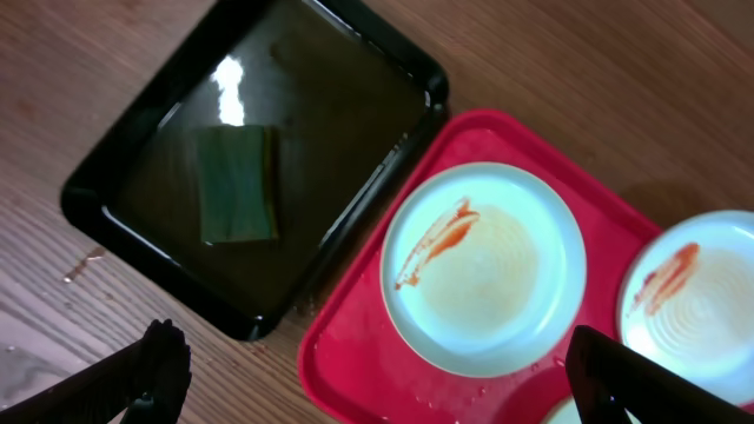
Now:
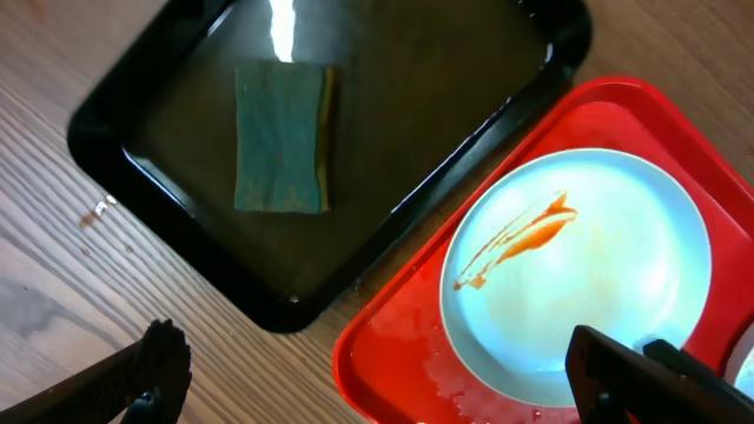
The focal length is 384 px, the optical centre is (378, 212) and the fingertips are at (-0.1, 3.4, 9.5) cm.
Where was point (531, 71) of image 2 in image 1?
[418, 113]
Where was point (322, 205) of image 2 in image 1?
[272, 233]
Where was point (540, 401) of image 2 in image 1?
[487, 373]
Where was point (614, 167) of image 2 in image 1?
[496, 176]
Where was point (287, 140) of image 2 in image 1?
[240, 184]
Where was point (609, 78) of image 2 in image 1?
[474, 111]
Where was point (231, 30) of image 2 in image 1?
[188, 109]
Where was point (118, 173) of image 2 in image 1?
[101, 228]
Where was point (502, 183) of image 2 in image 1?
[415, 197]
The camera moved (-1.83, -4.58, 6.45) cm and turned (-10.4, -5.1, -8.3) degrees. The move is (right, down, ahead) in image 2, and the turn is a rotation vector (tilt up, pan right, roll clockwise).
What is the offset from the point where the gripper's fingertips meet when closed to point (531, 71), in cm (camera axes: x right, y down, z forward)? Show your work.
In image 1: (418, 113)
Lens distortion: small
With the camera's turn undone = (418, 113) rotated by (10.4, 5.1, 8.3) degrees = (477, 42)
Disparity in x = 477 - 531 = -54 px
Pixels from centre = 477 - 378 = 99 px
Depth = (focal length * move right - pixels from centre * move ahead) / disparity = (384 * (-1.83) - 99 * 6.45) / (-54) = (-702.72 - 638.55) / (-54) = -1341.27 / (-54) = 24.8 cm
Right of the camera ≈ 10.0 cm
Down from the camera ≈ -9.2 cm
Offset = (right, down, depth) - fingertips = (10.0, -9.2, 24.8) - (-0.1, 3.4, 9.5) = (10.1, -12.6, 15.3) cm
Between the fingers? no
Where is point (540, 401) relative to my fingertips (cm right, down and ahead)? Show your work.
In image 1: (487, 373)
Lens distortion: small
With the camera's turn undone = (487, 373) rotated by (10.4, 5.1, 8.3) degrees = (498, 315)
Disparity in y = 315 - 401 = -86 px
Pixels from centre = 315 - 212 = 103 px
Depth = (focal length * move down - pixels from centre * move ahead) / disparity = (384 * (-4.58) - 103 * 6.45) / (-86) = (-1758.72 - 664.35) / (-86) = -2423.07 / (-86) = 28.2 cm
Right of the camera ≈ 12.0 cm
Down from the camera ≈ 13.9 cm
Offset = (right, down, depth) - fingertips = (12.0, 13.9, 28.2) - (-0.1, 3.4, 9.5) = (12.1, 10.5, 18.7) cm
Between the fingers? no
